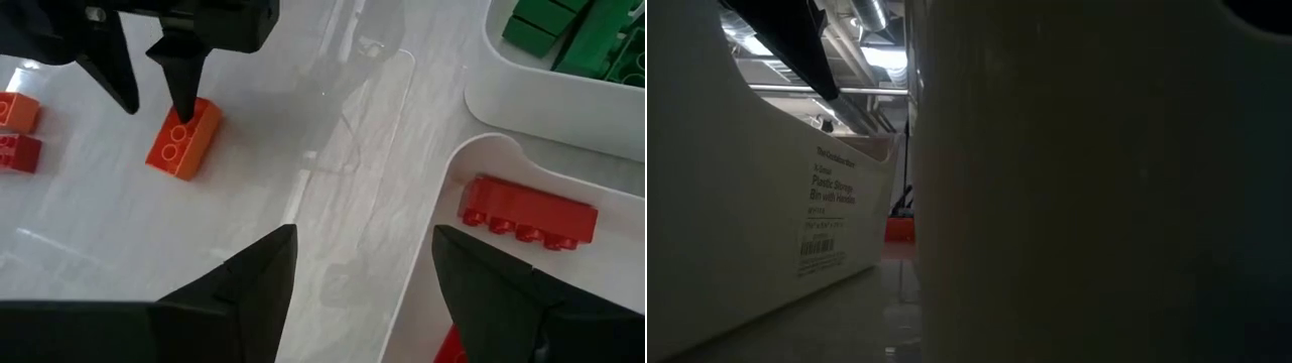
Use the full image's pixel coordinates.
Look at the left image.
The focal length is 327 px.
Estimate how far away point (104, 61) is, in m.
0.207
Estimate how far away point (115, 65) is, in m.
0.215
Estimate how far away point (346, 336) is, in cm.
22.2
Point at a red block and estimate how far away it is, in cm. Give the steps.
Position in the image: (529, 210)
Opposite edges: (520, 240), (535, 188)
Apparent size = sqrt((535 - 520)^2 + (240 - 188)^2) = 54 px
Physical size ≈ 3.3 cm
Distance from the camera = focal length * physical size / apparent size = 327 * 3.3 / 54 = 20.0 cm
